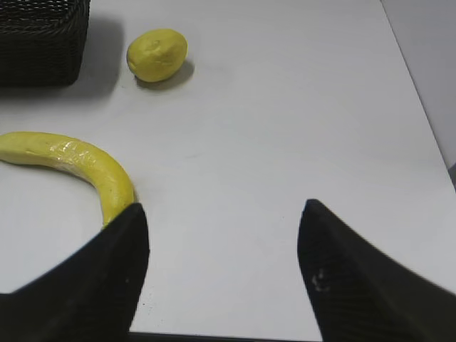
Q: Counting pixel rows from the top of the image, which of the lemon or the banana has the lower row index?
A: the lemon
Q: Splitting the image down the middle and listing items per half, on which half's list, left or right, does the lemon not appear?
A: right
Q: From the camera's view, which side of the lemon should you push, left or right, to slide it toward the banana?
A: right
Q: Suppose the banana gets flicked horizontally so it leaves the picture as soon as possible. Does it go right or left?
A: left
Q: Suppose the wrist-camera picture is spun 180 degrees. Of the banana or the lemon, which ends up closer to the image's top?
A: the banana
